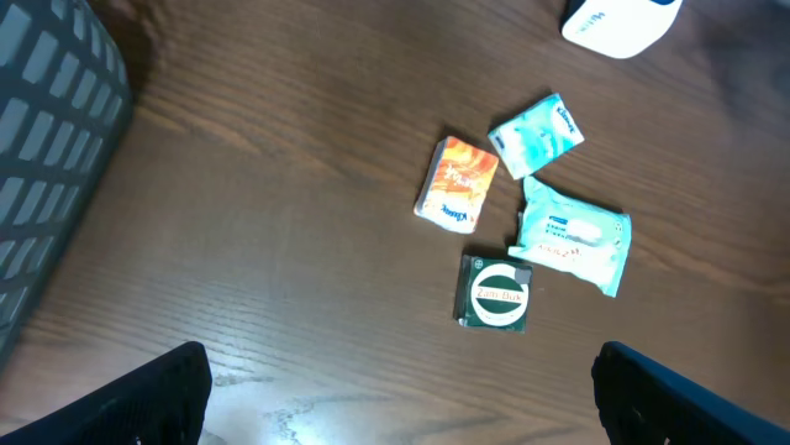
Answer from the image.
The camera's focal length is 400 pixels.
- From the wrist camera, does the orange packet located at (462, 171) show up left or right of the gripper?
- Right.
- Along the tool's pointing axis, how far past the tip is the small teal pack located at (538, 135) (millimetres)? A rough figure will do.
- Approximately 296 mm.
- Relative to my fingertips, how far to the side is the small teal pack located at (538, 135) (millimetres)? A rough figure will do.
- 129 mm to the right.
- Report fingertip-to-green box located at (495, 279) range. I need it in millimetres. A rough figure will do.
- Approximately 279 mm.
